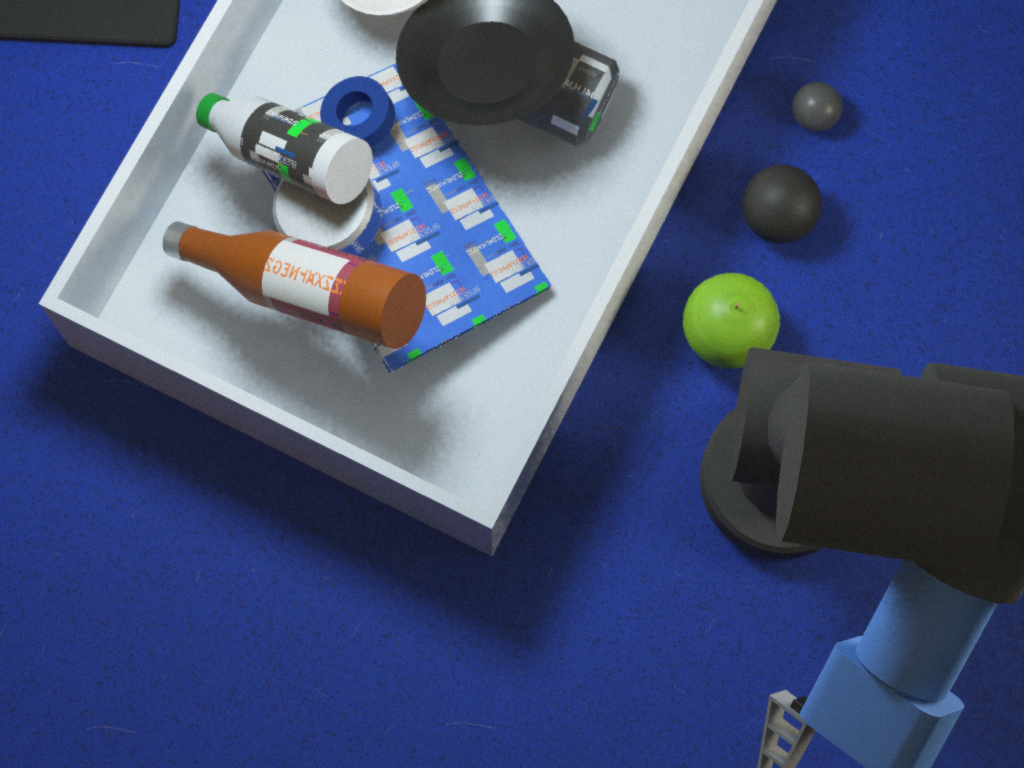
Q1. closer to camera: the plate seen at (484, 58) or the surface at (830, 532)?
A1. The surface at (830, 532)

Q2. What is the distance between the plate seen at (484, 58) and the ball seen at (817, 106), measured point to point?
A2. 0.29 metres

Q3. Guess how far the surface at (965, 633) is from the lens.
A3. 1.18 metres

